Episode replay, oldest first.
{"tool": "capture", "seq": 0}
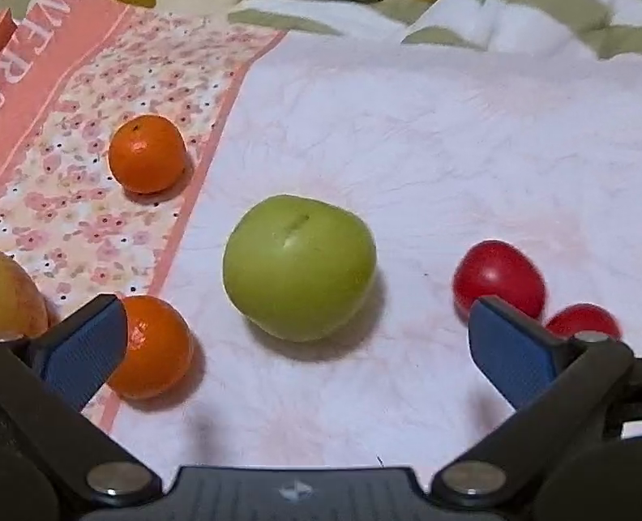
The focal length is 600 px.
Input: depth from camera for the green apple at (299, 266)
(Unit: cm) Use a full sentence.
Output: From the viewpoint of this photo, the green apple at (299, 266) is 19.5 cm away.
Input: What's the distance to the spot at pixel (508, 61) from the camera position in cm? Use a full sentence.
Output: Seen from the camera, the spot at pixel (508, 61) lies at a depth of 30.2 cm.
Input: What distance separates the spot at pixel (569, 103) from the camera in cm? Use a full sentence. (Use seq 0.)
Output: The depth of the spot at pixel (569, 103) is 27.0 cm.
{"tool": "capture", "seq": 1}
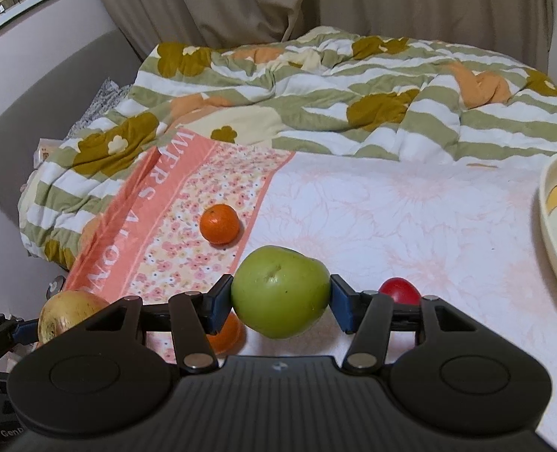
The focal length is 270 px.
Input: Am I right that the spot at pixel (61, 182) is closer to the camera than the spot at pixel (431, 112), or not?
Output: no
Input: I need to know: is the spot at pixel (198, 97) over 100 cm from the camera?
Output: no
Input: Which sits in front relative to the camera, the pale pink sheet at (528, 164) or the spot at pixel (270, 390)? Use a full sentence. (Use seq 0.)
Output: Of the pale pink sheet at (528, 164) and the spot at pixel (270, 390), the camera is closer to the spot at pixel (270, 390).
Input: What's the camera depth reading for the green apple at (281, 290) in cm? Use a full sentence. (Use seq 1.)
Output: The distance between the lens and the green apple at (281, 290) is 11.3 cm.
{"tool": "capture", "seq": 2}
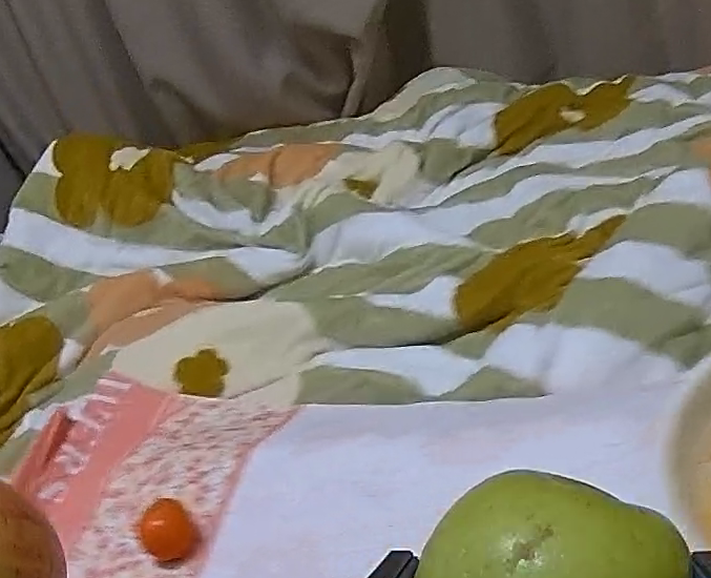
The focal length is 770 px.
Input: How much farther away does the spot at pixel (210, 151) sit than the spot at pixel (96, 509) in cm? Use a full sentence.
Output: In this image, the spot at pixel (210, 151) is behind the spot at pixel (96, 509) by roughly 100.3 cm.
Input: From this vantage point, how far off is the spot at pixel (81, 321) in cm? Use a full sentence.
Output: In camera coordinates, the spot at pixel (81, 321) has a depth of 107.8 cm.
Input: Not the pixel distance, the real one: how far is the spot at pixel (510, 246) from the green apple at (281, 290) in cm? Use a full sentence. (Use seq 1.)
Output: A string stretched from the spot at pixel (510, 246) to the green apple at (281, 290) would measure 19.9 cm.
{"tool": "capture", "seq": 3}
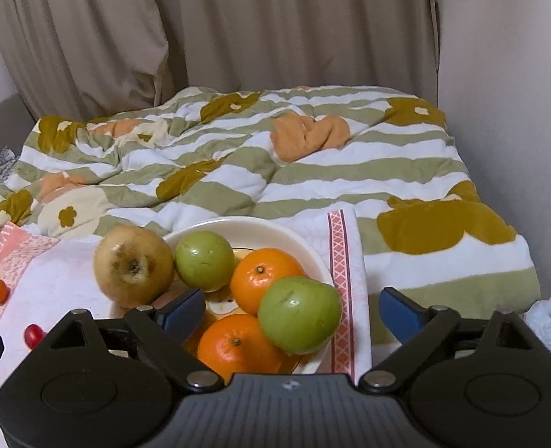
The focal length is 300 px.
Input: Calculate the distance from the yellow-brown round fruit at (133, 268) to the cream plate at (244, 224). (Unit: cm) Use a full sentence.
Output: The actual distance between the yellow-brown round fruit at (133, 268) and the cream plate at (244, 224) is close to 11.7 cm.
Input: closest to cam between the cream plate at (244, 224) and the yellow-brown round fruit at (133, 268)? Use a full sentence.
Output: Comparing how far the cream plate at (244, 224) and the yellow-brown round fruit at (133, 268) are from the camera, the nearer is the yellow-brown round fruit.
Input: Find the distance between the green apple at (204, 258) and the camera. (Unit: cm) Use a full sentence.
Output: From the lens, the green apple at (204, 258) is about 24.5 cm away.
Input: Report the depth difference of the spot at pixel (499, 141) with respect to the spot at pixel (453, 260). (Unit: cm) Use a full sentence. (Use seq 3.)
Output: Behind the spot at pixel (453, 260), at a greater camera distance, sits the spot at pixel (499, 141), by 28.1 cm.
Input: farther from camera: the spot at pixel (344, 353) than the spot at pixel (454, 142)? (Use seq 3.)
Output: no
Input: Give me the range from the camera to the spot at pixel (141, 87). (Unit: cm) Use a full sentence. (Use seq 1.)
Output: The camera depth at the spot at pixel (141, 87) is 86.7 cm.
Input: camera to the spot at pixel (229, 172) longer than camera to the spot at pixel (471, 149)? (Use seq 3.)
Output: no
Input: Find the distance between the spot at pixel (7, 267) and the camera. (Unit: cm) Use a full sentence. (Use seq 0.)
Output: The spot at pixel (7, 267) sits 20.6 cm from the camera.
